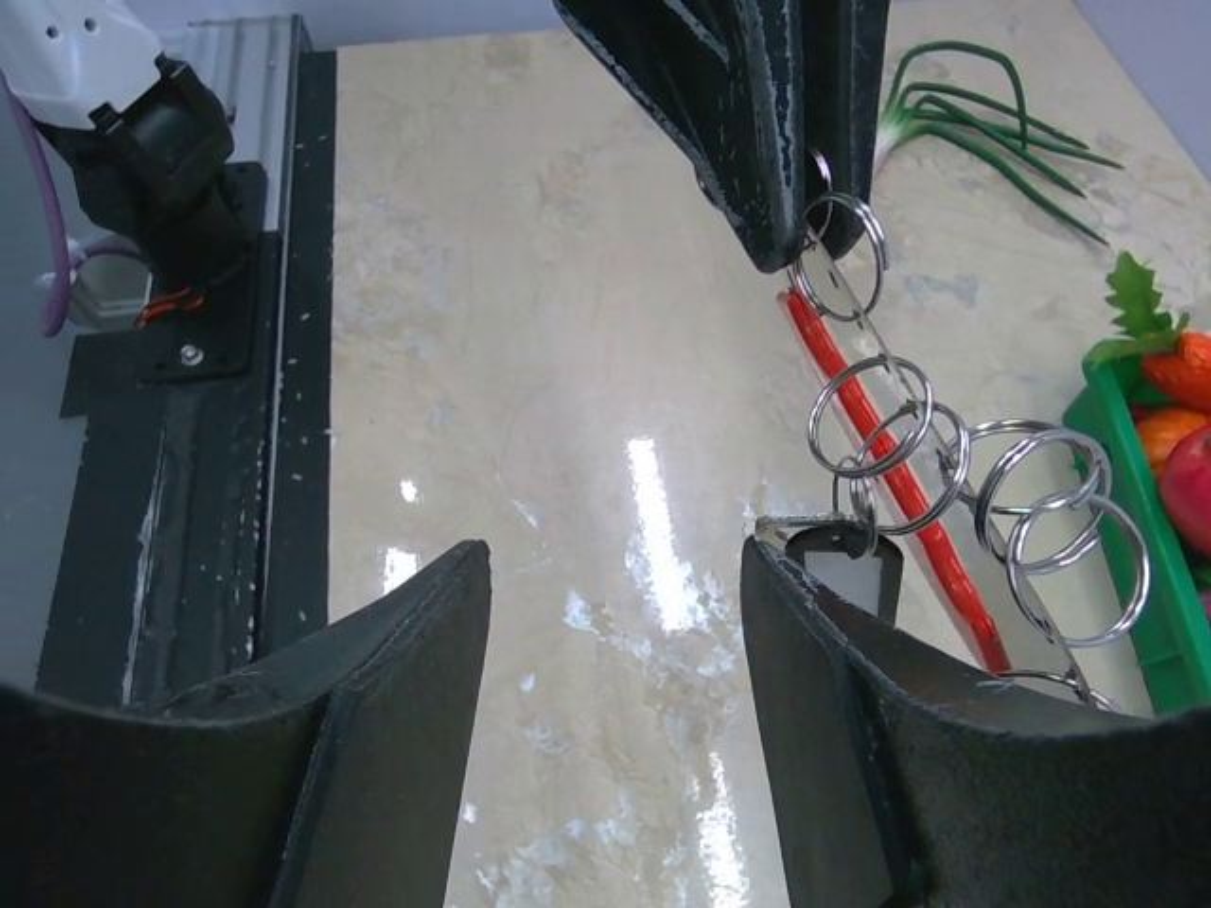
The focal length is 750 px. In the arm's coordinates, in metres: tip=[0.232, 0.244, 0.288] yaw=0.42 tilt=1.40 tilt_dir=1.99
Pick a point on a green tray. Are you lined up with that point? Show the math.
Green tray: at (1170, 634)
Going straight down, the gripper lands at: (601, 760)
Offset right in the image ≈ 0.296 m
Offset up in the image ≈ 0.056 m
Image right, in the arm's axes = (cos(yaw), sin(yaw)) = (cos(0.42), sin(0.42)) = (0.913, 0.408)
Image up, in the arm's axes = (-sin(yaw), cos(yaw)) = (-0.408, 0.913)
Move = offset right × image right + offset up × image up = 0.296 × (0.913, 0.408) + 0.056 × (-0.408, 0.913) = (0.247, 0.172) m
Goal = tip + move = (0.232, 0.244) + (0.247, 0.172) = (0.479, 0.416) m
Length of the move = √(0.247² + 0.172²) = 0.301 m
Lined up (within 0.02 m)? 0.301 ≥ 0.02, so no
